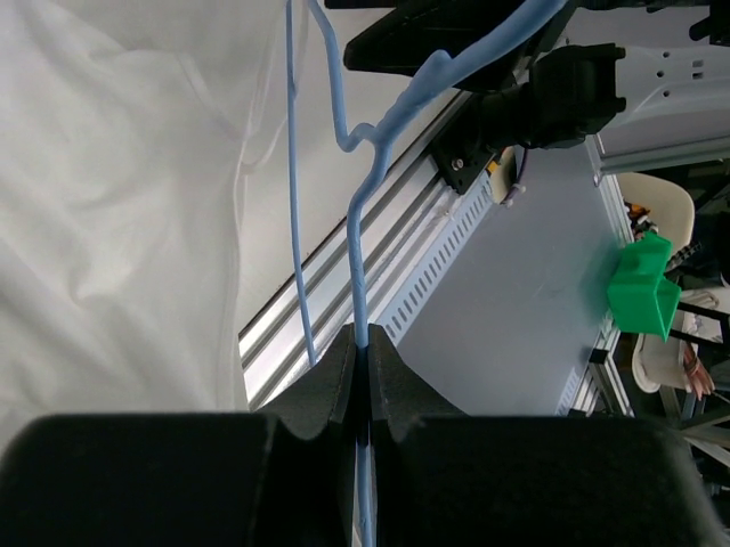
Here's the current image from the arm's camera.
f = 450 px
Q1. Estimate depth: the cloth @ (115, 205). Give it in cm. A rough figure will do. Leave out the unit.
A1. 27

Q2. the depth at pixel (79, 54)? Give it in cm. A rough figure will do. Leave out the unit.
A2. 26

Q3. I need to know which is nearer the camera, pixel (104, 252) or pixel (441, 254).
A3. pixel (104, 252)

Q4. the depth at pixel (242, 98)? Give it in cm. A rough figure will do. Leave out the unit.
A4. 33

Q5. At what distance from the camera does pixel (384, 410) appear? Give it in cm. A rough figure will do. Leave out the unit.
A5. 8

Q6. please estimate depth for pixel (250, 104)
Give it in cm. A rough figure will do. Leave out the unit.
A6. 33

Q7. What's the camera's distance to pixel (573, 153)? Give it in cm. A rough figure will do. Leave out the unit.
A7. 72

